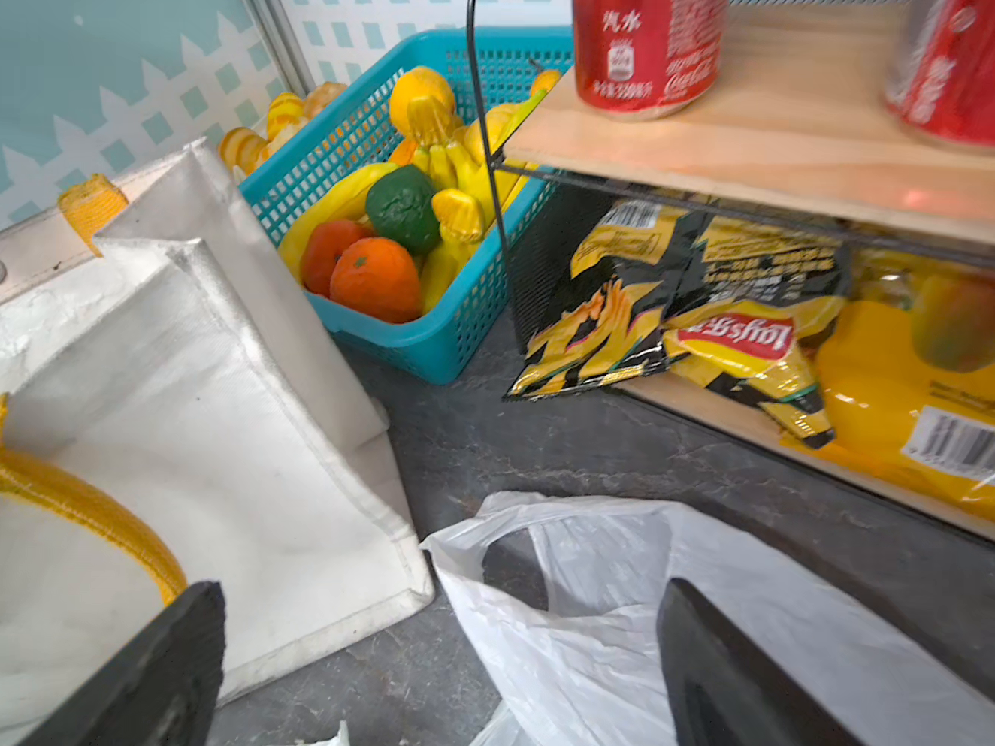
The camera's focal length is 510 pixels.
### In the camera's view, which way, right or left, should the orange-yellow packet at <981, 436> be pushed to move it toward the gripper?
left

### From the camera's view, is it untrue that the black-and-yellow snack packet at <612, 304> is not to the left of the orange-yellow packet at <981, 436>?
yes

### Is the black-and-yellow snack packet at <612, 304> in the direction the gripper goes when it moves left in the camera image?
no

